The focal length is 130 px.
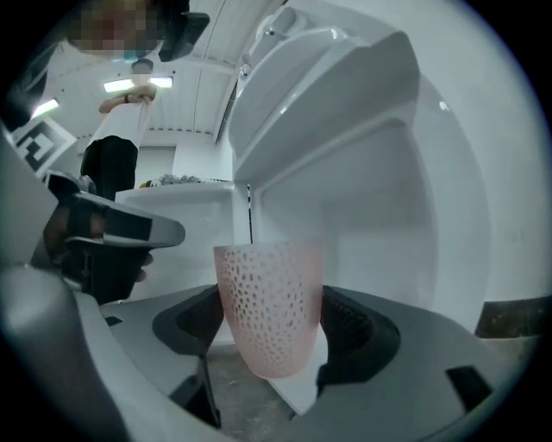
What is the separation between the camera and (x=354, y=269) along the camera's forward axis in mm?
239

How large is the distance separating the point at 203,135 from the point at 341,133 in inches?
152.14

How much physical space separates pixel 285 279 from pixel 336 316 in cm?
3.8

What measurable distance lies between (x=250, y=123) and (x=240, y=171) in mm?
86

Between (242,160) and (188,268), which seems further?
(188,268)

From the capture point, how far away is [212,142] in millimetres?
2820

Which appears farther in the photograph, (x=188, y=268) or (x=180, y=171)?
(x=180, y=171)

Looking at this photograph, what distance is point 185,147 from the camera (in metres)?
2.537

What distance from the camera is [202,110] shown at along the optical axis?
80.46 inches

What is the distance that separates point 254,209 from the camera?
249mm

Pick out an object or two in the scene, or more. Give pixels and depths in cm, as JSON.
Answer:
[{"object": "pink dotted cup", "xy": [268, 301], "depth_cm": 6.4}]

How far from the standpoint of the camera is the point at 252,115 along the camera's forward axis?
12.7 centimetres

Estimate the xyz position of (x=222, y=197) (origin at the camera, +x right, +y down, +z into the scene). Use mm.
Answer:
(-108, -50, 254)

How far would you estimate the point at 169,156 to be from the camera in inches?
97.82

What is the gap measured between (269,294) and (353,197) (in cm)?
25.4

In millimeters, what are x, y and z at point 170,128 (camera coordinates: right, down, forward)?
(-2514, -2251, 2232)

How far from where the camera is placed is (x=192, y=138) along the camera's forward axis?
261.8cm

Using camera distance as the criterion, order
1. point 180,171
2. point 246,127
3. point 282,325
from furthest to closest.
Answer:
point 180,171 > point 246,127 > point 282,325
